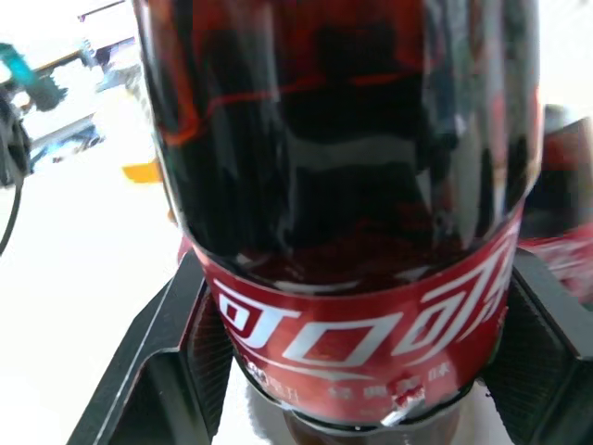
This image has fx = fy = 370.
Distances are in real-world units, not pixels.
Straight-line distance, the spot at (498, 363) to the spot at (453, 324): 22mm.
The z-distance from the camera to the spot at (498, 363) is 67mm.
The spot at (447, 388) appears at a camera distance of 61mm.
